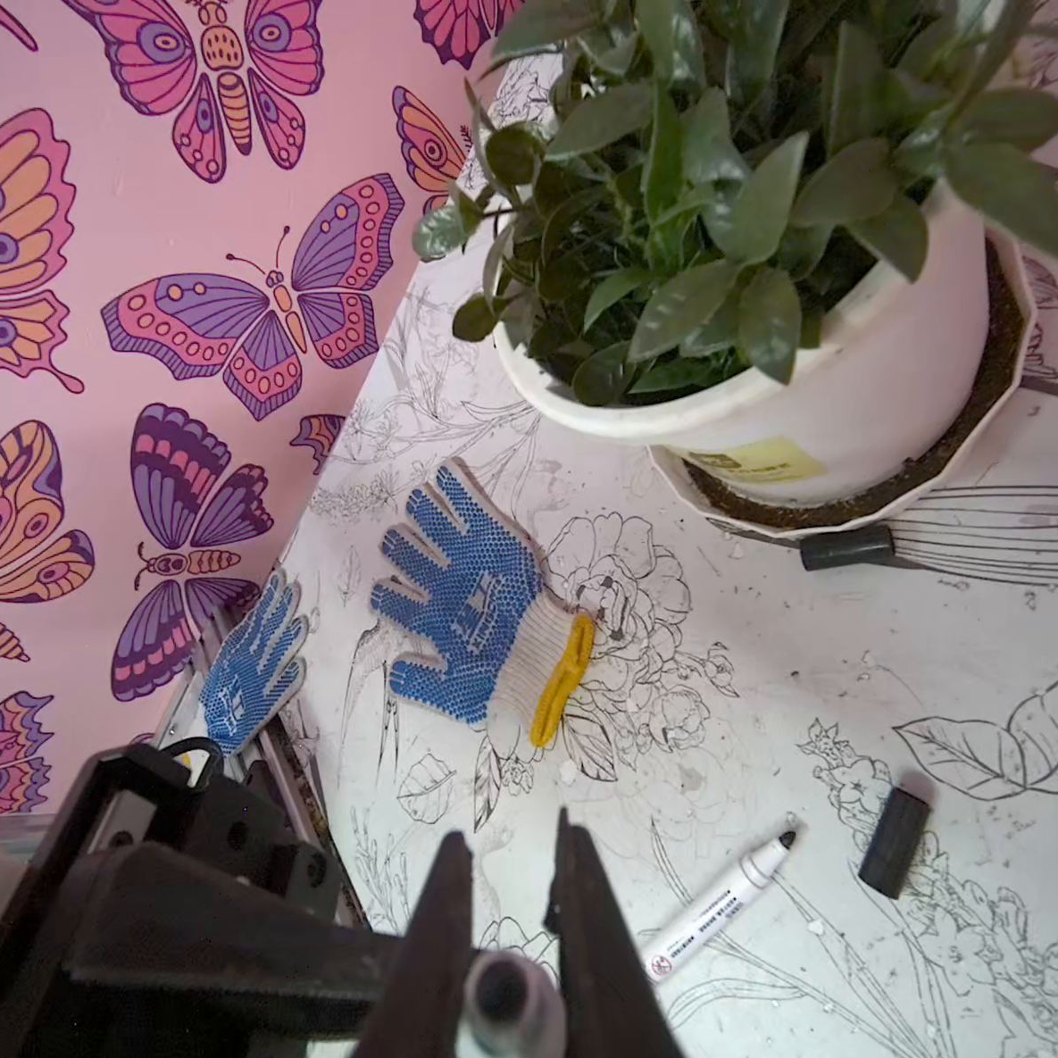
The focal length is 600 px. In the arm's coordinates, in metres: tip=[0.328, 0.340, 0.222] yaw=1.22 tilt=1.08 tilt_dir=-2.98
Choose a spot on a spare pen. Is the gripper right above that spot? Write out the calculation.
Spare pen: pixel (716, 903)
Going straight down, the gripper lands at: (859, 825)
Gap right in the image ≈ -0.062 m
Gap up in the image ≈ -0.029 m
Image right, in the arm's axes = (cos(yaw), sin(yaw)) = (cos(1.22), sin(1.22)) = (0.344, 0.939)
Image up, in the arm's axes = (-sin(yaw), cos(yaw)) = (-0.939, 0.344)
Move = gap right · image right + gap up · image up = -0.062 · (0.344, 0.939) + (-0.029) · (-0.939, 0.344) = (0.006, -0.068) m
Target = tip + move = (0.328, 0.340) + (0.006, -0.068) = (0.334, 0.272) m
Distance to move = √(0.006² + (-0.068)²) = 0.068 m
Lined up (within 0.02 m)? 0.068 ≥ 0.02, so no
